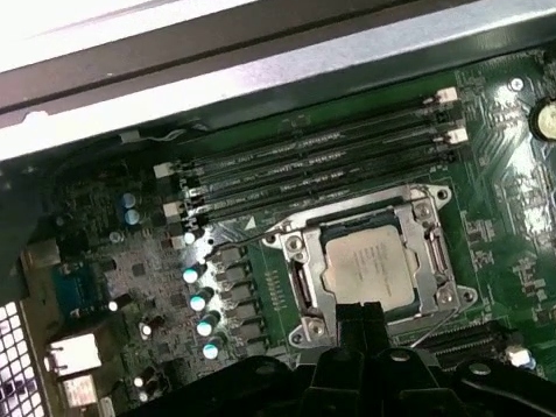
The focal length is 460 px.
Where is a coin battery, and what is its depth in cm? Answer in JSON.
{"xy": [554, 119], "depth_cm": 23.8}
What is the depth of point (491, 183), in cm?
24.4
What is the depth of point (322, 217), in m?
0.245
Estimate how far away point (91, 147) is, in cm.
19.5
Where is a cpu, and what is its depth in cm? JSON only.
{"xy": [370, 267], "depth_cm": 23.8}
